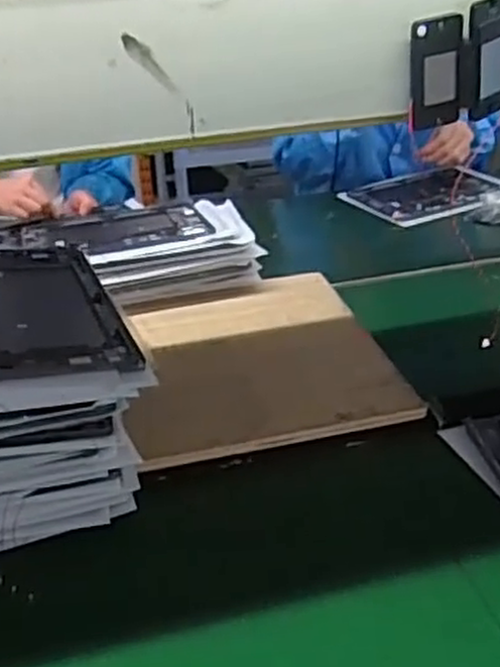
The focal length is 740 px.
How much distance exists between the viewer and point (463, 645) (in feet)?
1.850

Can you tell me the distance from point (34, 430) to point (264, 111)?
0.381m

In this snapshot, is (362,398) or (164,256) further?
(164,256)

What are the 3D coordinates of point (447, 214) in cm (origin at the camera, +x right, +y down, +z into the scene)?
(32.8, -19.8, 125.1)

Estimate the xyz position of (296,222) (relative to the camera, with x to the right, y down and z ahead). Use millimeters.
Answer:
(98, -232, 1568)

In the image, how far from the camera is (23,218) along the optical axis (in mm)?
1267

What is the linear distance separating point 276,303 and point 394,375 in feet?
0.707

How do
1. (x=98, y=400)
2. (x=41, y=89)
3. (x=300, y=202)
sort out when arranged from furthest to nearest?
(x=300, y=202) → (x=98, y=400) → (x=41, y=89)

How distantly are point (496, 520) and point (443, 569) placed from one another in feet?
0.266

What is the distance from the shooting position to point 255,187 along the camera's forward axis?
2.869 m

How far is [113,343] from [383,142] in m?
1.003

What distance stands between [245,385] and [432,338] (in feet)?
0.895

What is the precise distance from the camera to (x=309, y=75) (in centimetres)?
25.7

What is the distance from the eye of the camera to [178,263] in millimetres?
965

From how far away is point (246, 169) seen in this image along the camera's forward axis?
2848 mm

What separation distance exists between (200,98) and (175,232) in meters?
0.778

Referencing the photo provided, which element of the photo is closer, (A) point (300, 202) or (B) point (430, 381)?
(B) point (430, 381)

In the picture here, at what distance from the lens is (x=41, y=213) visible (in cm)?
128.2

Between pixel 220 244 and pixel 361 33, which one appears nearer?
pixel 361 33

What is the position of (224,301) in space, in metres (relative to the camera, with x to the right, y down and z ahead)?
(-0.034, -0.042, 0.983)

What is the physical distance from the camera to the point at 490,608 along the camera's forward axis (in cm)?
58.8

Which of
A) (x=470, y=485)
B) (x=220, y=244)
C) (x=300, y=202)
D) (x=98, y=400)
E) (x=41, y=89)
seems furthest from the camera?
(x=300, y=202)

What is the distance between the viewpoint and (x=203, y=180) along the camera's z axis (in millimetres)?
2873
